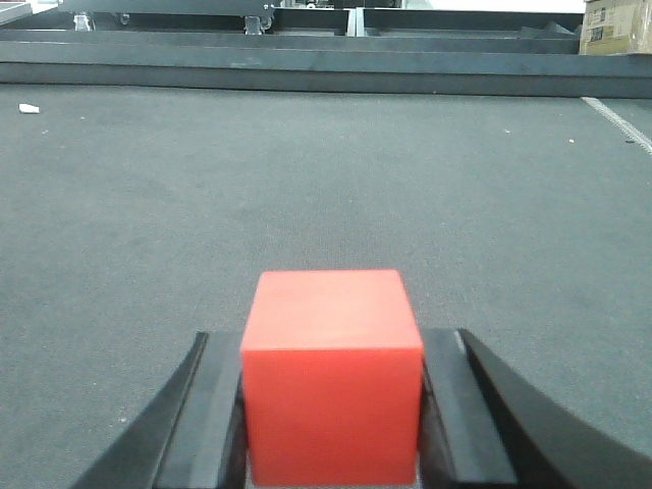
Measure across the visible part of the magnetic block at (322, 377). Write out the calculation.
Real size ≈ 3.6 cm
Opposite edges: (243, 378), (423, 376)
Size in the image = √((423 − 243)² + (378 − 376)²) = 180 px
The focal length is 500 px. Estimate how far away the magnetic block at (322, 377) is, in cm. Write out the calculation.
Distance = focal length × real size / size in the image = 500 × 3.6 / 180 = 10.0 cm
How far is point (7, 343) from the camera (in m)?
0.400
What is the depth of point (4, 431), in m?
0.341
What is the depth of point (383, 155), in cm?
72.9
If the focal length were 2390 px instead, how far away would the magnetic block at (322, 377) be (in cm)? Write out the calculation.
Distance = focal length × real size / size in the image = 2390 × 3.6 / 180 = 47.8 cm
